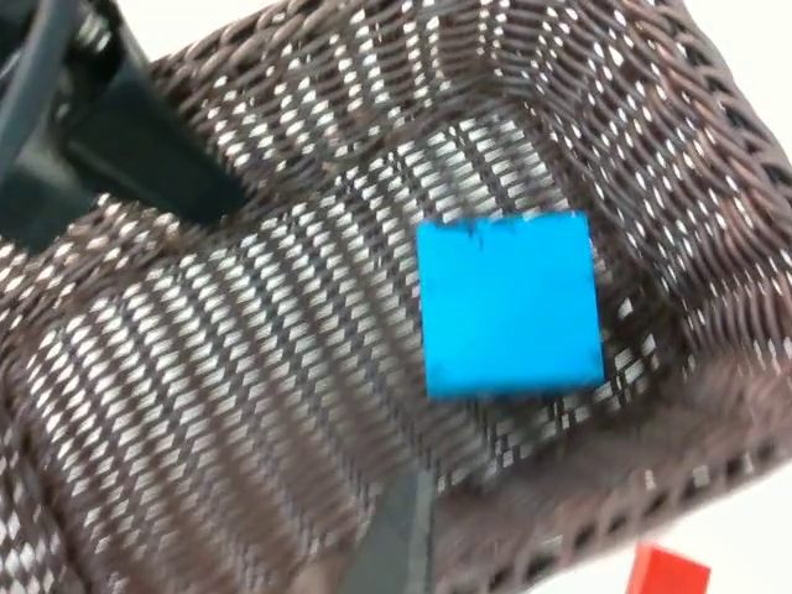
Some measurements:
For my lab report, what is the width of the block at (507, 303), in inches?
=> 2.0 inches
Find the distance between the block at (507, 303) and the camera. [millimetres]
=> 217 millimetres
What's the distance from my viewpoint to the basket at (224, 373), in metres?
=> 0.344 metres
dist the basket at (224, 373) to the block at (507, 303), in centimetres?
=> 17.1 centimetres
